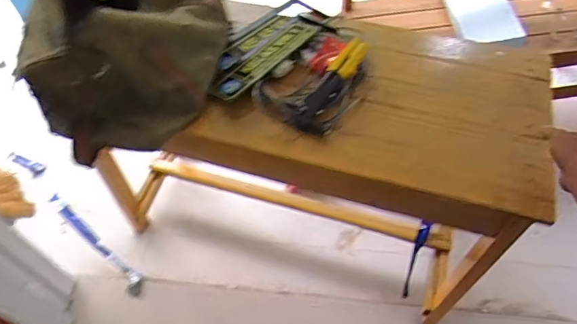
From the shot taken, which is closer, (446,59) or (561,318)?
(446,59)

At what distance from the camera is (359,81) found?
977 millimetres

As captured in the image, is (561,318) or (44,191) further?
(44,191)

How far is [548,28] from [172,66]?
4.690 ft

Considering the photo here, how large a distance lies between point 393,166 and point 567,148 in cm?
28.0

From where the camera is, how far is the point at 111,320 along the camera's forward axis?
4.503 ft

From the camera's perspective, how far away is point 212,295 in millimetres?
1452

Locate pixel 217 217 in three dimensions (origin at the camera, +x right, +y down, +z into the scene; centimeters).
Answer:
(-25.1, 19.7, 155.8)

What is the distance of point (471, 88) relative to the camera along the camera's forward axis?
100.7cm

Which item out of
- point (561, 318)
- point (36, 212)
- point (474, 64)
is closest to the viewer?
point (474, 64)

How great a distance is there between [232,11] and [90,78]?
415 mm

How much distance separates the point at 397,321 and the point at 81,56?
1.194 m

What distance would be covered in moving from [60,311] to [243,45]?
970mm

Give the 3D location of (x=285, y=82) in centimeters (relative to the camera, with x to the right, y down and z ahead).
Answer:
(-0.8, -17.7, 98.7)

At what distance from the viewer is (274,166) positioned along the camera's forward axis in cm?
92.6

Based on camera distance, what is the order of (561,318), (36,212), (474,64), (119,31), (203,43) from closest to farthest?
(119,31) < (203,43) < (474,64) < (561,318) < (36,212)

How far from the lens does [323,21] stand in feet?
3.503

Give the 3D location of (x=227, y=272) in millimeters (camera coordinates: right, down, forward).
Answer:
(-207, 374, 1491)

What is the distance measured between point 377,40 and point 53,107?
0.737m

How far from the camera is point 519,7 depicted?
5.614 feet

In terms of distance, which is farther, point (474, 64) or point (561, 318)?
point (561, 318)

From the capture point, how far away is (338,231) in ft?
5.073

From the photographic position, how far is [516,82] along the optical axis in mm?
1022
